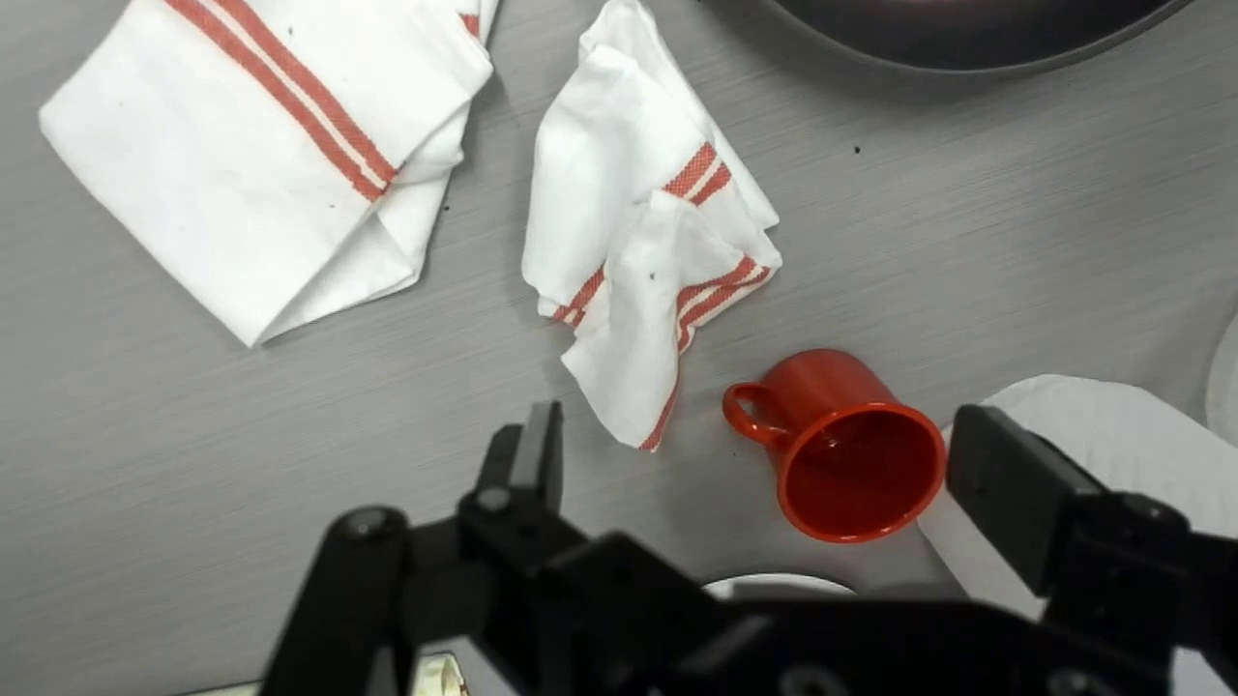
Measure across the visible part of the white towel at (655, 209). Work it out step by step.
Physical size: about 12.5 cm
Edges: (535, 286), (738, 158)
Apparent size = sqrt((738 - 535)^2 + (286 - 158)^2) = 240 px
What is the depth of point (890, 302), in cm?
41.9
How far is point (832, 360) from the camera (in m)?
0.409
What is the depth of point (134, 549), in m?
0.469
